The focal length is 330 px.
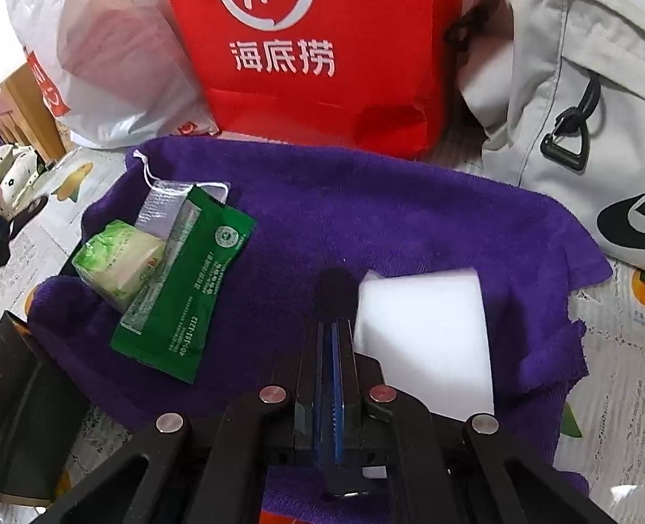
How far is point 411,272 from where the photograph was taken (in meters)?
0.198

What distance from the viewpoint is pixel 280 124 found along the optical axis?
0.882ft

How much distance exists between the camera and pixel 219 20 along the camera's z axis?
0.657 feet

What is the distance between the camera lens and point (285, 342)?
7.29 inches

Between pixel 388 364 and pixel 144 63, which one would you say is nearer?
pixel 388 364

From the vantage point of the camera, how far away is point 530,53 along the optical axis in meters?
0.143

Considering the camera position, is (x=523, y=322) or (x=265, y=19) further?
(x=265, y=19)

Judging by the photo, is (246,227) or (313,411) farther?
(246,227)

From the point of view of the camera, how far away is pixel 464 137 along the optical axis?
0.882 ft

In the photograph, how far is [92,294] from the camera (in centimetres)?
21.0

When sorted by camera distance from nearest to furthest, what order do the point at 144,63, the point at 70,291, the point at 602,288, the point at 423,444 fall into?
the point at 423,444 → the point at 602,288 → the point at 70,291 → the point at 144,63

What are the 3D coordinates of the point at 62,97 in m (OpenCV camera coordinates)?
(-0.276, -0.167, 0.231)

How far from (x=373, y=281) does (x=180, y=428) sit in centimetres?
9.8

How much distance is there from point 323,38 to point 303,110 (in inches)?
2.70

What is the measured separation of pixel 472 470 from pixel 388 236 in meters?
0.170

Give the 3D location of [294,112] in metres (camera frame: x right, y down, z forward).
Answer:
(-0.023, -0.122, 0.250)

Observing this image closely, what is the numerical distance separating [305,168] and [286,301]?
97 millimetres

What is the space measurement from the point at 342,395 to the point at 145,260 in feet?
0.538

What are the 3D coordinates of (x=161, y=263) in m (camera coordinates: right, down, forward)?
(-0.102, 0.002, 0.191)

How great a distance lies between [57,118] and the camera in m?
0.269

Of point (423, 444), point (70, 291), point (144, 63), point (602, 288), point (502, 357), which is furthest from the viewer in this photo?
point (144, 63)

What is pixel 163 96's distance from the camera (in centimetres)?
28.3

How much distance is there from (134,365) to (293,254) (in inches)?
5.22
